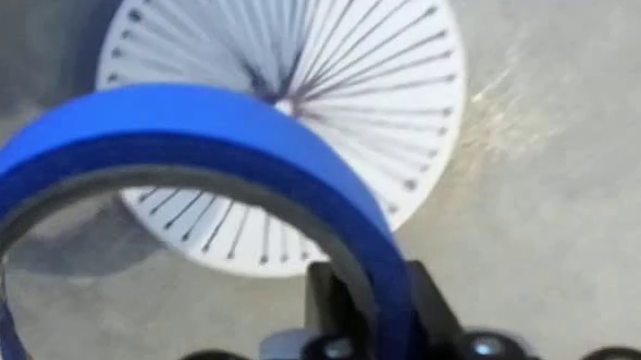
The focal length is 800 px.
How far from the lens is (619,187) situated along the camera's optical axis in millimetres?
258

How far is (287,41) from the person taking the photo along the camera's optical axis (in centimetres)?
21.9

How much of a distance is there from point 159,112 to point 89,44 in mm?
95

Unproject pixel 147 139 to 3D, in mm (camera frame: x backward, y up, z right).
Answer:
(-128, 7, -28)

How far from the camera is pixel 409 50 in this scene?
0.23 metres

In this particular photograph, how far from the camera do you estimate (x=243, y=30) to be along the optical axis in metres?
0.21

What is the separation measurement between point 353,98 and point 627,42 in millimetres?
80

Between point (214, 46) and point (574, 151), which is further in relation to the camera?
point (574, 151)

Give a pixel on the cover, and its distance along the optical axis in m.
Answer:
(381,39), 0.222 m

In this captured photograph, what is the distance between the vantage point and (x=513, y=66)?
23.9cm

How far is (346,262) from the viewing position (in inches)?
5.50

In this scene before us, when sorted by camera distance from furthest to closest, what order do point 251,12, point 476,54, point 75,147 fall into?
point 476,54
point 251,12
point 75,147

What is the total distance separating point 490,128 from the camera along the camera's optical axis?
245 mm

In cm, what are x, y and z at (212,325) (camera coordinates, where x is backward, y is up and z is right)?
(-25.4, -4.7, -3.5)

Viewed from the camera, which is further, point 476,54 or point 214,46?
point 476,54

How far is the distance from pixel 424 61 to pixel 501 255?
0.234ft

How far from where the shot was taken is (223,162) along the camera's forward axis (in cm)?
13.1

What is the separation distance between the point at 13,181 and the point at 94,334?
5.15 inches

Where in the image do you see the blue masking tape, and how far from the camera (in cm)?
(174, 114), 13.4 cm
